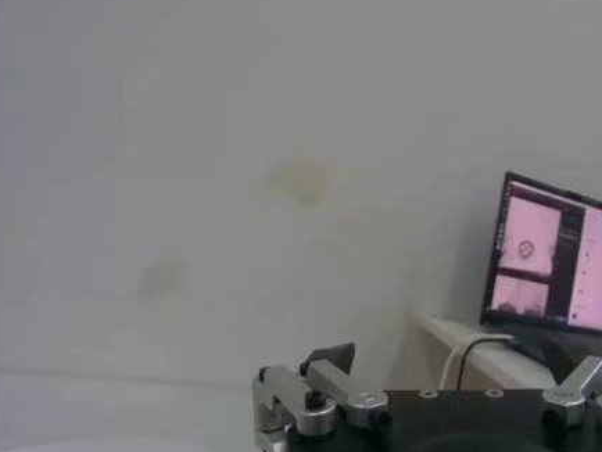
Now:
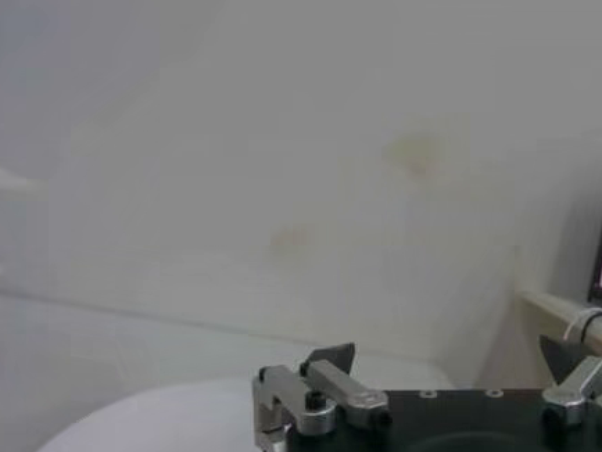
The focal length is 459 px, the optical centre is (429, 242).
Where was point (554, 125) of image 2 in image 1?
[445, 149]
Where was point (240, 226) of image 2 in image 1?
[103, 263]
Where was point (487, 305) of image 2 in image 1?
[383, 332]
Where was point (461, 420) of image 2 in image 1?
on the gripper
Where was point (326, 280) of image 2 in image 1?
[205, 316]
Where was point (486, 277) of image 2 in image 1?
[380, 304]
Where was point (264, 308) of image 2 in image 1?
[133, 350]
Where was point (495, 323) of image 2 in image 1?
[392, 350]
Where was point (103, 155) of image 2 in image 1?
out of view
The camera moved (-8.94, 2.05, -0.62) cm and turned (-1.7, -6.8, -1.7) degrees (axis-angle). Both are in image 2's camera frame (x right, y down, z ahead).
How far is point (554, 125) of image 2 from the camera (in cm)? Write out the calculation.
Same point in image 1: (445, 149)
Lens distortion: small
Without the rotation = (445, 149) rotated by (1.7, 6.8, 1.7) degrees = (503, 135)
Parallax in x = 503 - 554 = -51 px
Pixels from centre = 503 - 429 = 74 px
Depth = (focal length * move right - pixels from centre * move ahead) / parallax = (459 * (-8.94) - 74 * (-0.62)) / (-51) = (-4103.46 - (-45.88)) / (-51) = -4057.58 / (-51) = 79.6 cm
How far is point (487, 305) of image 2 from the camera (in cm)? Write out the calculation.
Same point in image 1: (383, 332)
Lens distortion: small
Without the rotation = (383, 332) rotated by (1.7, 6.8, 1.7) degrees = (435, 317)
Parallax in x = 435 - 487 = -52 px
Pixels from centre = 435 - 429 = 6 px
Depth = (focal length * move right - pixels from centre * move ahead) / parallax = (459 * (-8.94) - 6 * (-0.62)) / (-52) = (-4103.46 - (-3.72)) / (-52) = -4099.74 / (-52) = 78.8 cm
